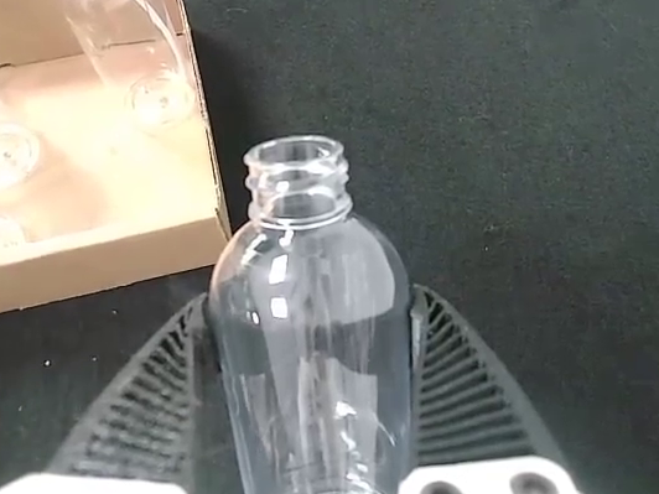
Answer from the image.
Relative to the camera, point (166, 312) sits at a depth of 26.2 centimetres.
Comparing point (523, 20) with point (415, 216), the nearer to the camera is point (415, 216).
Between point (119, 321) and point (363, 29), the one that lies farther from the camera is point (363, 29).
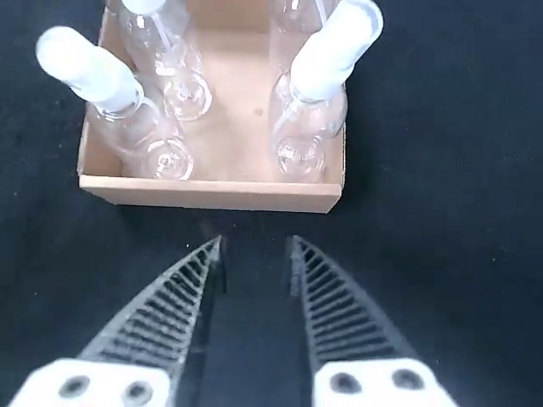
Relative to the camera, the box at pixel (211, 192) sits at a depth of 23.2 centimetres.
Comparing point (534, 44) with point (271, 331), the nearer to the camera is point (271, 331).
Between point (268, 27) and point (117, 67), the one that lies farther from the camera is point (268, 27).
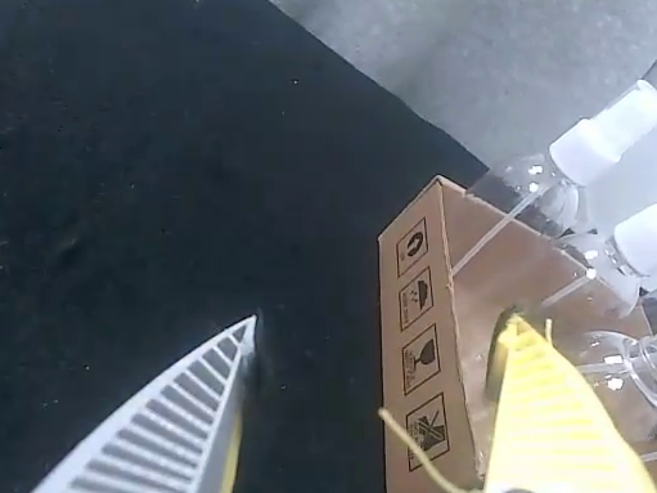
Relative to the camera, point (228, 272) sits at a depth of 25.9 centimetres.
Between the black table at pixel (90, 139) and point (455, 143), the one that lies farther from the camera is point (455, 143).
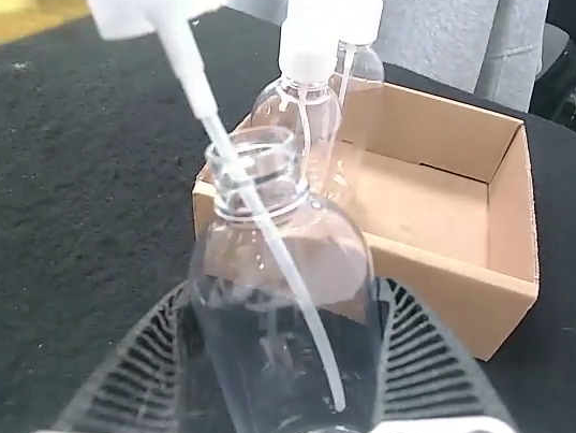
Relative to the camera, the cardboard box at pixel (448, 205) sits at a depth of 30.5 centimetres.
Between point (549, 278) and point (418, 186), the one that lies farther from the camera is point (418, 186).
